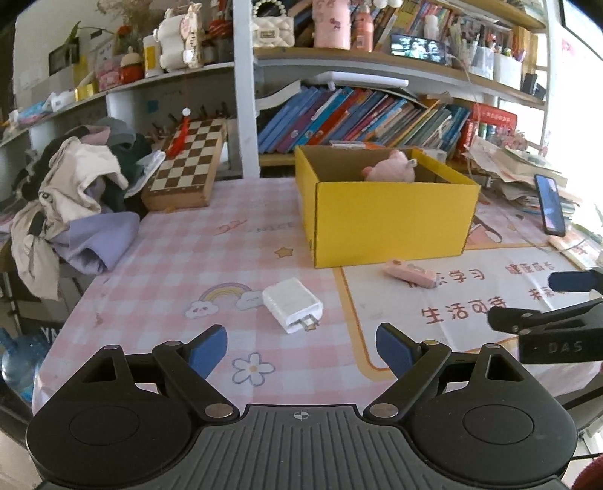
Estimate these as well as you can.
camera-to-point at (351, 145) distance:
672 mm
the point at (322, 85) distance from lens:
644 mm
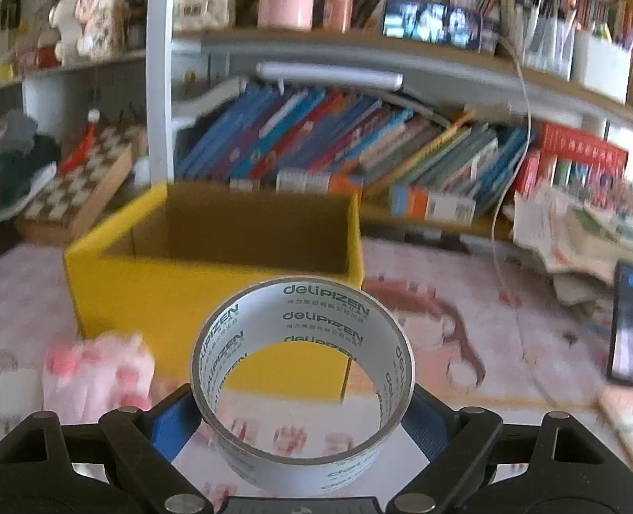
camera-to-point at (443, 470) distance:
62 mm
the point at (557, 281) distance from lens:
478 mm
